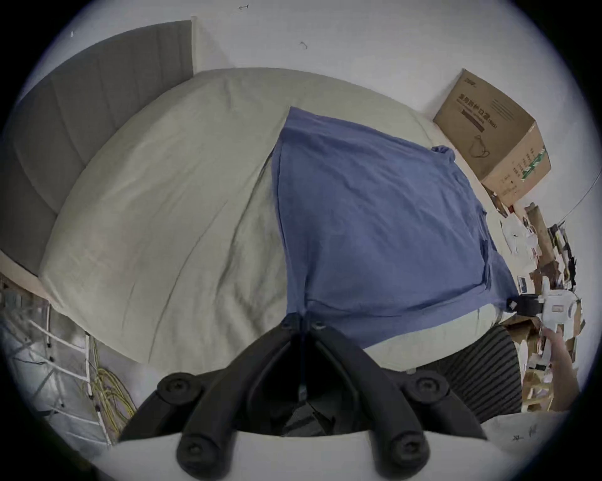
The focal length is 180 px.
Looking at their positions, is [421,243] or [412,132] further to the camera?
[412,132]

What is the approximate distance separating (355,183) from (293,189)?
0.344 ft

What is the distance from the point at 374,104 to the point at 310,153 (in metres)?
0.56

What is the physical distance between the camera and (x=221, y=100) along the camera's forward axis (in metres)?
0.36

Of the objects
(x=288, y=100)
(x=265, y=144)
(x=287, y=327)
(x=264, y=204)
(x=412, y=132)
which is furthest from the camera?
(x=412, y=132)

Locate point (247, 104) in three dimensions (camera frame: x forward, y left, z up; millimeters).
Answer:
(358, 140, 355)

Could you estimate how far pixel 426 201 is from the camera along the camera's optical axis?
0.970 ft

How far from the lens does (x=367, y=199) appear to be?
263 millimetres

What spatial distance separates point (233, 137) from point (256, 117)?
0.10 metres

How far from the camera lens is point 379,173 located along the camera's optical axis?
299mm

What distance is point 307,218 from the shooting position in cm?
23.1

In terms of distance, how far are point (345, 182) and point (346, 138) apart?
0.463 feet

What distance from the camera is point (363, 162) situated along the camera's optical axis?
0.996ft

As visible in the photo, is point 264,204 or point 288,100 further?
point 288,100

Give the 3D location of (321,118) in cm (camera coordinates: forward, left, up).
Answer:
(36.6, -4.9, 30.0)

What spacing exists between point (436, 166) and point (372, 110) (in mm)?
302

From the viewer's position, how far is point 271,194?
0.24 m

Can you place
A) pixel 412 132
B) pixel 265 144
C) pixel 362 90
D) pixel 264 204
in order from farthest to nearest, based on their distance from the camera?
pixel 362 90
pixel 412 132
pixel 265 144
pixel 264 204

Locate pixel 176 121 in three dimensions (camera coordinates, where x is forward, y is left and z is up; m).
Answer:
(0.296, 0.304, 0.293)

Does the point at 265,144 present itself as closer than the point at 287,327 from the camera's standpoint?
No

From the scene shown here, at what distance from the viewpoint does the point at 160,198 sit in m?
0.21

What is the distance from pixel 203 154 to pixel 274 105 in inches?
10.05

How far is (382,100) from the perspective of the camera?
635 millimetres
